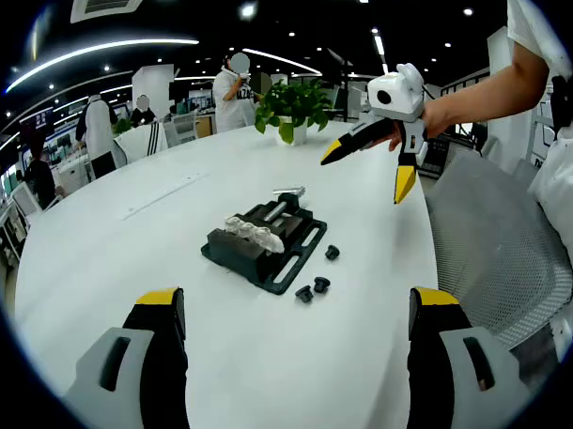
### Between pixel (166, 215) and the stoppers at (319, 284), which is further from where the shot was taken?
Pixel (166, 215).

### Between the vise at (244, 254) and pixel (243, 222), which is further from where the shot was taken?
Pixel (243, 222).

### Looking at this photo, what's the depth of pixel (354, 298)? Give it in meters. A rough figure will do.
0.20 m.

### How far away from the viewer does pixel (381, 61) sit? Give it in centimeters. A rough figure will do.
414 cm.

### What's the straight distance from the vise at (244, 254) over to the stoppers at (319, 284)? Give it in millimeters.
89 mm.

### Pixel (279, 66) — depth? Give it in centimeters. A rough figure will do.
509 cm.

